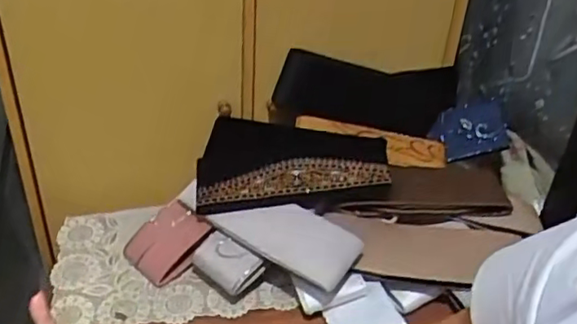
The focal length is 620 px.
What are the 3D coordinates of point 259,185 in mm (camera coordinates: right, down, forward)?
(-43, 35, 920)

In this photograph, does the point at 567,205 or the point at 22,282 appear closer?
the point at 567,205

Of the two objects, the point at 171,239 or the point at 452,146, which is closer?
the point at 171,239

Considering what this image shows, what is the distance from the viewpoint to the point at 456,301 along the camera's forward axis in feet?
3.025

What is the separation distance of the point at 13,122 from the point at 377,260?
0.583m

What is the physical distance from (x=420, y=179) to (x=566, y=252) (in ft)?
2.358

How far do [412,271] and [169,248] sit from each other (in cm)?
37.3

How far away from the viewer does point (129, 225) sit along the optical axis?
1010 mm

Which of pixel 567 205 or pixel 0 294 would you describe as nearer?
pixel 567 205

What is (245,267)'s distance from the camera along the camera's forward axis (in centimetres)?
88.4

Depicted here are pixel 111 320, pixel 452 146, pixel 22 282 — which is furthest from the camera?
pixel 22 282

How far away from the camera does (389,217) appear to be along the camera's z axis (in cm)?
95.0

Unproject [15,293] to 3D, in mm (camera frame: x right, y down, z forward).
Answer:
(-697, 337, 1582)

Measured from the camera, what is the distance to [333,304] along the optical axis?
876mm

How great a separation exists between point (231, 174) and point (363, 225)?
8.57 inches

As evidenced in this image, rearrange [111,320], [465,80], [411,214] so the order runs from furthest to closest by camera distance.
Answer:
[465,80] > [411,214] > [111,320]

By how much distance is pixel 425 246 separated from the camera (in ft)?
2.974

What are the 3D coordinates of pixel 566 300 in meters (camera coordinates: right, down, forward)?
(0.117, 0.058, 0.259)

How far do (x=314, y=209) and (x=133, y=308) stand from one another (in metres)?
0.297

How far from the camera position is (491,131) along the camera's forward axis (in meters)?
1.160

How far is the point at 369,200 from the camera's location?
931 millimetres

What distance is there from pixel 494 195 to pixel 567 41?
28.1cm

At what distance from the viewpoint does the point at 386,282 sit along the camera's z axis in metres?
0.886
